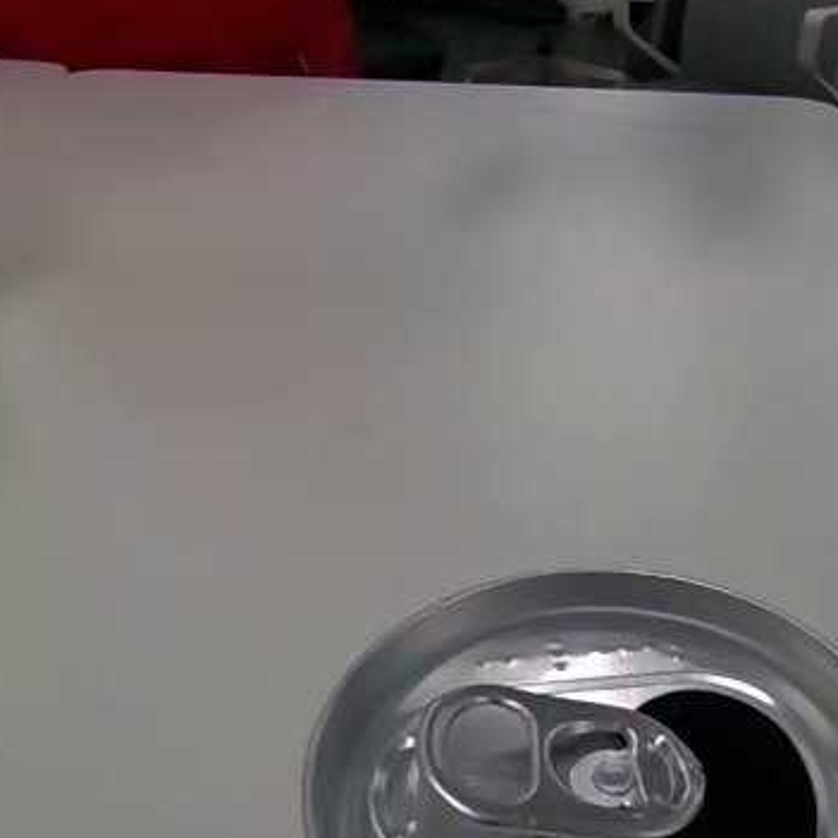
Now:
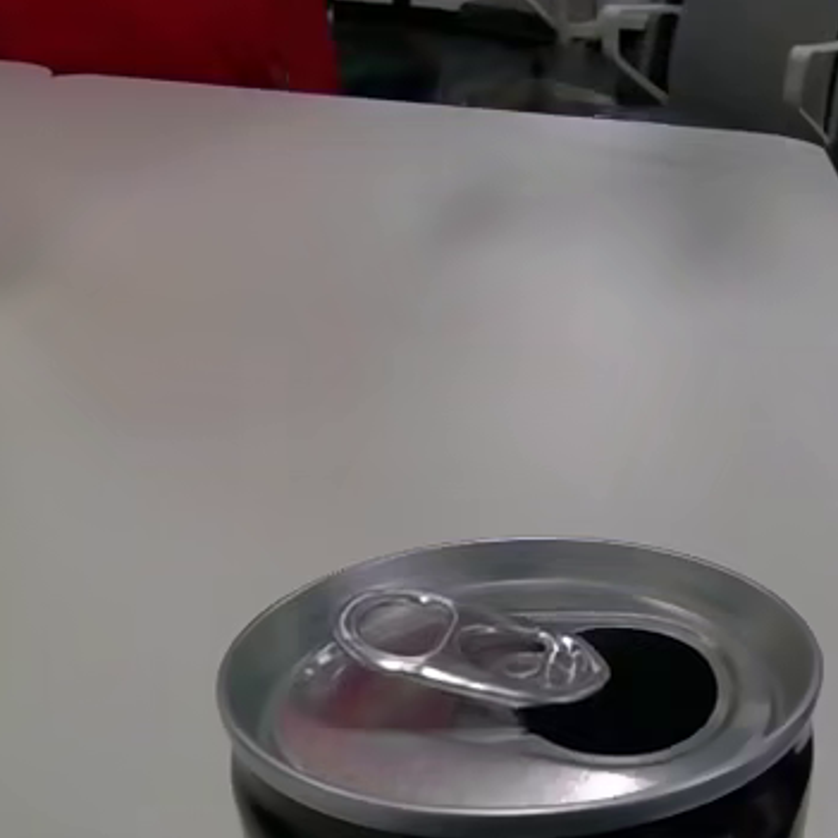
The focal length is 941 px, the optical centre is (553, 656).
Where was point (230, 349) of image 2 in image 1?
[249, 332]
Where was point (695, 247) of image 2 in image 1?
[712, 212]
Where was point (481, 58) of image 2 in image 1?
[490, 39]
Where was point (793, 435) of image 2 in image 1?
[816, 395]
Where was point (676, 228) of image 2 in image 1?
[692, 194]
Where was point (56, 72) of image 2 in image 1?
[71, 69]
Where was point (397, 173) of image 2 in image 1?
[409, 152]
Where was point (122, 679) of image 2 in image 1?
[154, 655]
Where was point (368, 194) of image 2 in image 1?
[381, 175]
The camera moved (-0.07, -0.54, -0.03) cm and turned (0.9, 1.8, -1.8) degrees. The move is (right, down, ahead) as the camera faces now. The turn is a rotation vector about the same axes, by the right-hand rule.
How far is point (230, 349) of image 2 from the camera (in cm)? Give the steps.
Same point in image 1: (249, 332)
Lens distortion: small
Corrected for the turn = (249, 332) rotated by (-0.9, -1.8, 1.8) degrees = (228, 335)
Disparity in y = 335 − 349 = -14 px
Pixels from centre = 335 − 656 = -321 px
Depth = (focal length × move down − pixels from centre × move ahead) ÷ disparity = (941 × (-0.54) − (-321) × (-0.03)) ÷ (-14) = (-508.14 − 9.63) ÷ (-14) = -517.77 ÷ (-14) = 37.0 cm
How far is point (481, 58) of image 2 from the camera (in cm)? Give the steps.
Same point in image 1: (490, 39)
Lens distortion: small
Corrected for the turn = (490, 39) rotated by (-0.9, -1.8, 1.8) degrees = (480, 56)
Disparity in y = 56 − 58 = -2 px, too small to triangulate
Estimated depth ≈ 369.4 cm
